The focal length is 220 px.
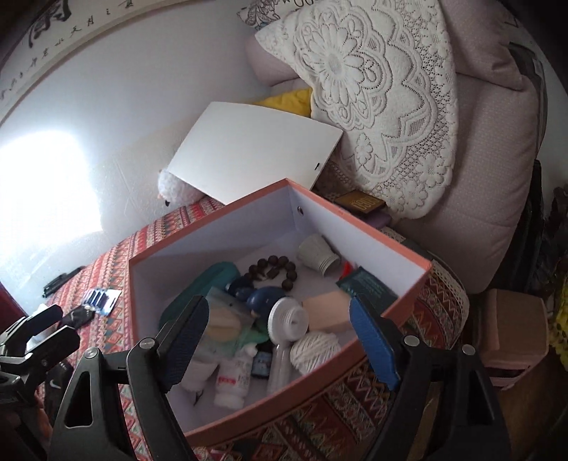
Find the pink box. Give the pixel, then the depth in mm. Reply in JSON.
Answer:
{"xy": [386, 248], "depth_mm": 256}

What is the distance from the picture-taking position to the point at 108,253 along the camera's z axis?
0.64m

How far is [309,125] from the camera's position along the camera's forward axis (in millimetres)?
511

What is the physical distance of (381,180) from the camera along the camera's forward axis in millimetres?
435

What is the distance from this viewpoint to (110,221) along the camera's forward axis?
692mm

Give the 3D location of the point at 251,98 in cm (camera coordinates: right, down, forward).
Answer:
(-11.1, -57.1, 74.1)

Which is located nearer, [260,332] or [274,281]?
[260,332]

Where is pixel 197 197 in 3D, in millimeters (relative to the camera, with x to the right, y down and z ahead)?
(-294, -157, 742)

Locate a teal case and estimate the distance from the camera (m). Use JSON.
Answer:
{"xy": [199, 283], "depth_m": 0.341}

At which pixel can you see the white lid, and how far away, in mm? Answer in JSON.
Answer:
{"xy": [256, 149], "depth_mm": 553}

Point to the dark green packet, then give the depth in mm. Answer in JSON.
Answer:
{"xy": [367, 287], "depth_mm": 293}

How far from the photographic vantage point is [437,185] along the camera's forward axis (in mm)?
314

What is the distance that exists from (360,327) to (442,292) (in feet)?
1.12

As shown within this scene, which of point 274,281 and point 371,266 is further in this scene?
point 274,281

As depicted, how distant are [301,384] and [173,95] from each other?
2.930 feet

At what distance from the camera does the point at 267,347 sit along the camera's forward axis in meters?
0.27

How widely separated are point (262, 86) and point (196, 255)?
74.7 cm

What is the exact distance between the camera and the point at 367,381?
0.782 feet

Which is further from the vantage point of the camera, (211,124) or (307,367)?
(211,124)

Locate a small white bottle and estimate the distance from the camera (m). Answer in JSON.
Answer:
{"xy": [233, 381], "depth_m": 0.239}

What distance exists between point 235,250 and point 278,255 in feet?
0.28

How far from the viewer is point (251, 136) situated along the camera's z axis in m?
0.57
